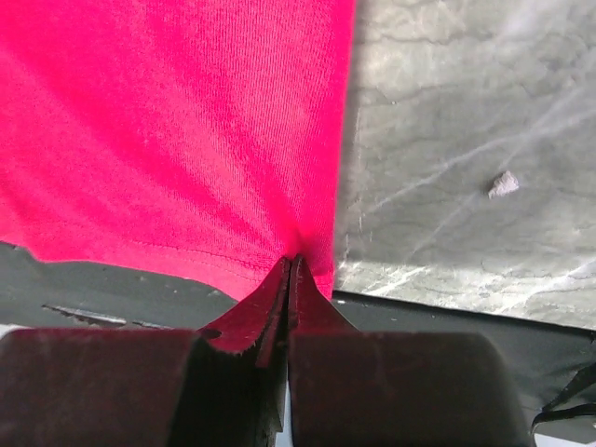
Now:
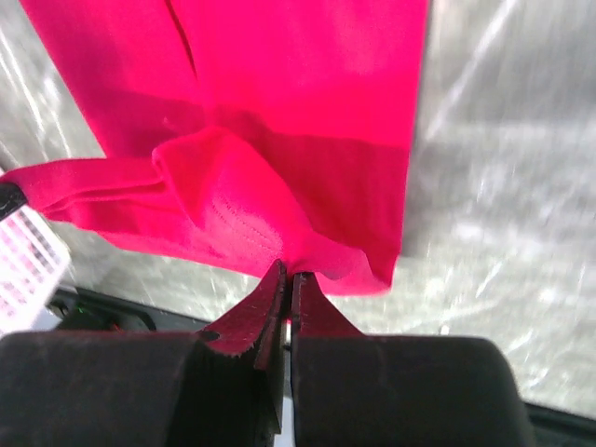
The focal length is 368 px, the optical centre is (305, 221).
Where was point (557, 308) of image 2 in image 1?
out of view
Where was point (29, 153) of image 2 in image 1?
out of view
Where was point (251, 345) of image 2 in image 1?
on the gripper
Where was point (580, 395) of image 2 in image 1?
out of view
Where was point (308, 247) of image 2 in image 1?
moved
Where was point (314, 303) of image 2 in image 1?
on the gripper
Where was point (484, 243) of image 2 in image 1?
out of view
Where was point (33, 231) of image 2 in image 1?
out of view
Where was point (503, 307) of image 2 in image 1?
out of view
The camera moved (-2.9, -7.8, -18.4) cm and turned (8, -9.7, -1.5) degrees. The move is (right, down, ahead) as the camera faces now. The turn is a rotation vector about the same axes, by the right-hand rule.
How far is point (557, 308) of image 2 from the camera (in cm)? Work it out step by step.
Match in image 1: out of view, so can't triangulate
Depth by eye ~ 23.0 cm
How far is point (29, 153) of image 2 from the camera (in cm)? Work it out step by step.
Match in image 1: out of view, so can't triangulate
Depth by eye ~ 32.3 cm
